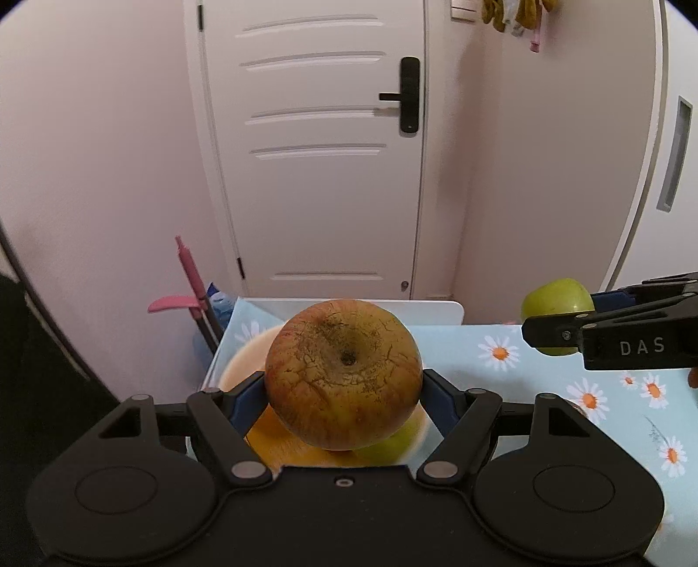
[request] Which half of the photo would you search to find the green apple at pixel (561,296), right or left? Return JSON.
[reply] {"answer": "right"}
[request] To widen the gap between the brownish-red apple at pixel (343,370) and the green apple at pixel (561,296) by moving only the brownish-red apple at pixel (343,370), should it be shoved right or left in the image? Return JSON.
[reply] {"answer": "left"}
